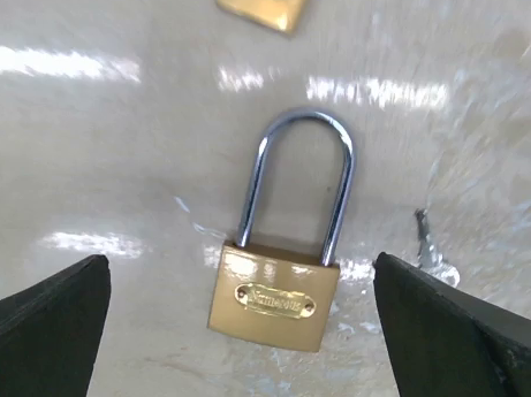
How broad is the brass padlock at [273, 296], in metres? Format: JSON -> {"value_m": 0.047}
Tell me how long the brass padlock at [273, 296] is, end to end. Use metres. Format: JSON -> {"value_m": 0.115}
